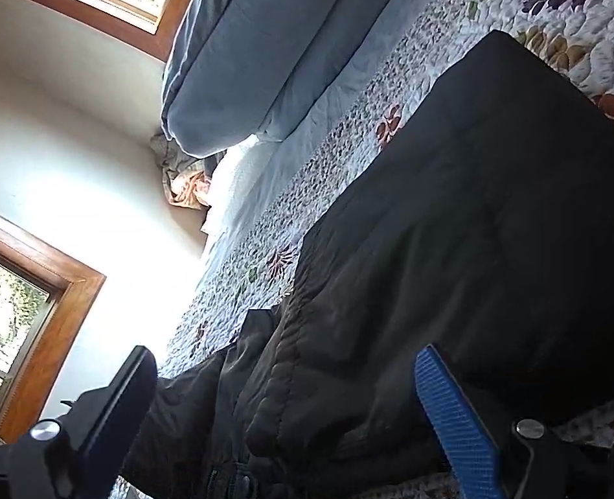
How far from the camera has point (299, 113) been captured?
0.977m

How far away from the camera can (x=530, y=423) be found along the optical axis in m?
0.072

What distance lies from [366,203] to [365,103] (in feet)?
1.441

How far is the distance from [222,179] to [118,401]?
1379 mm

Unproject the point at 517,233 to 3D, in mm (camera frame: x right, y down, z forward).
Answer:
(73, -5, 123)

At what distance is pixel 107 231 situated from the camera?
1826 mm

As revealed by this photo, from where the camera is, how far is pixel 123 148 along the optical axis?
219.5 cm

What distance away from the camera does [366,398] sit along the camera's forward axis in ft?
0.551

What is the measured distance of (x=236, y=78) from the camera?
890 millimetres

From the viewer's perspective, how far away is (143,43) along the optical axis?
6.094ft

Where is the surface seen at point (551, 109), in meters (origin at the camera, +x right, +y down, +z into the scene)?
(0.104, -0.058, 0.137)

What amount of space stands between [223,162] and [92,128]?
1294 mm

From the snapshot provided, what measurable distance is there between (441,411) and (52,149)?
238.0 centimetres

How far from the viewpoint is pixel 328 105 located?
2.749 feet

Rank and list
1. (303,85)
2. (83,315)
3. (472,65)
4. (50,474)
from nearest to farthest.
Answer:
(50,474) → (472,65) → (303,85) → (83,315)

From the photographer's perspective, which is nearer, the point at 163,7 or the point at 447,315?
the point at 447,315

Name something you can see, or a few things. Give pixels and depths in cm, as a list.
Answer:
- pants (513, 242): 12.3 cm

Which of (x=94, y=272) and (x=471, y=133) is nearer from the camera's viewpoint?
(x=471, y=133)
